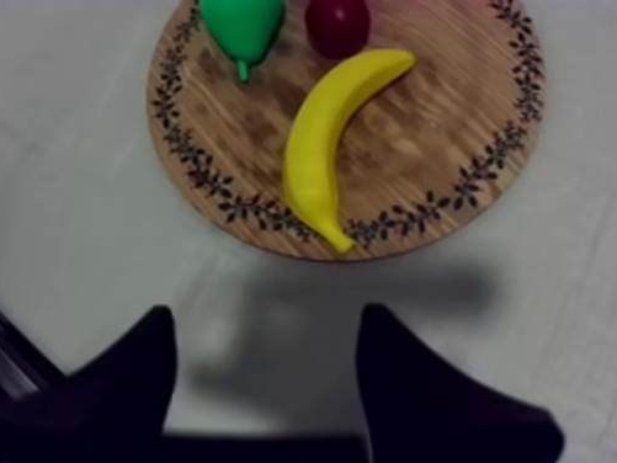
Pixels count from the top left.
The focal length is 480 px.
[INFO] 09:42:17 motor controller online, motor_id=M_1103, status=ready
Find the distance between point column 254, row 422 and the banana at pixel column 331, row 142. 19.0 centimeters
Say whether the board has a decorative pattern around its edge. Yes, a dark leafy pattern runs around its edge.
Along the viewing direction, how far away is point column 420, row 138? 31.9 centimeters
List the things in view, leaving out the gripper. yellow banana, red fruit, green item with a stem, round wooden board, pale surface
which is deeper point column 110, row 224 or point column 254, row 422 Point column 110, row 224
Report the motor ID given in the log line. The motor ID is M_1103.
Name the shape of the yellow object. a curved crescent
